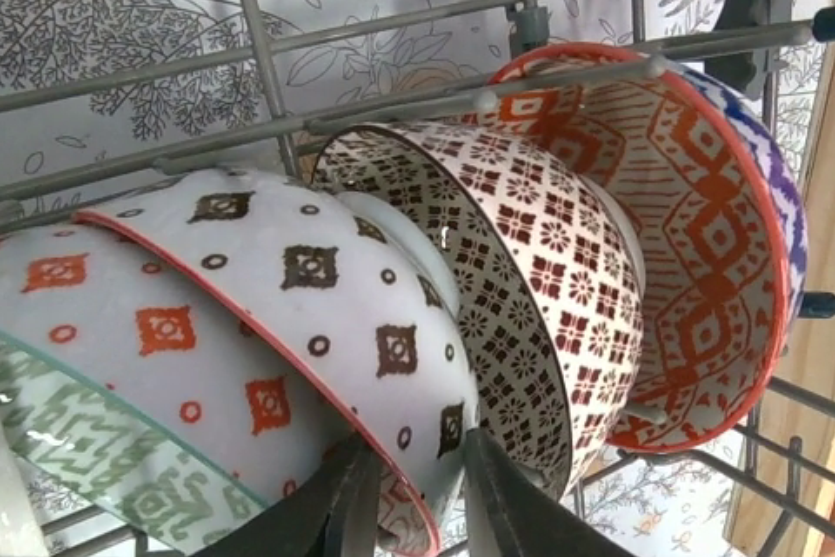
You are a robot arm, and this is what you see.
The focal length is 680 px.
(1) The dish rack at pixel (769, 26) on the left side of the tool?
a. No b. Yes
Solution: a.
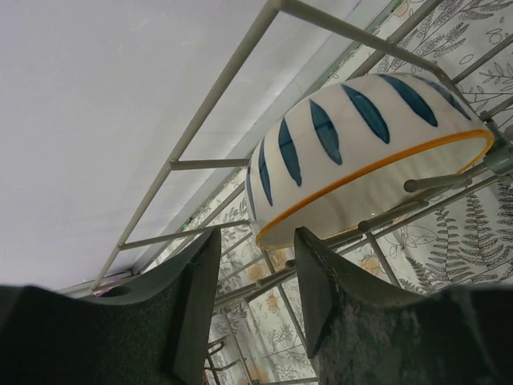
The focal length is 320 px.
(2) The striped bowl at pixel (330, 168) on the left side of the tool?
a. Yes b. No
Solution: b.
